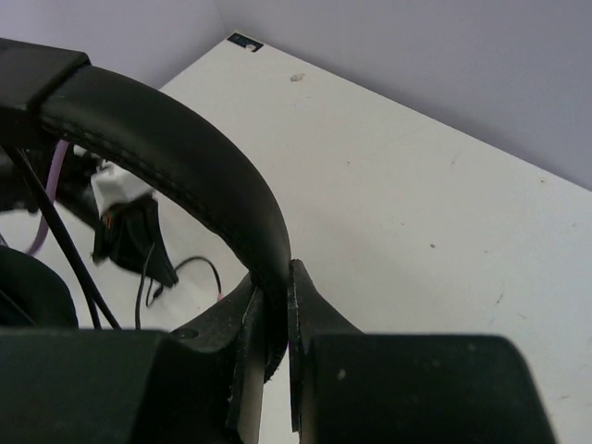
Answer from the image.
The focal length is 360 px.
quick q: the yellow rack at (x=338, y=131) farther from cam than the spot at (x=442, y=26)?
not in frame
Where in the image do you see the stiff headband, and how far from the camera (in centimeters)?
(x=185, y=166), 8.4 cm
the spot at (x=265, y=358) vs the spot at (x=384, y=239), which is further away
the spot at (x=384, y=239)
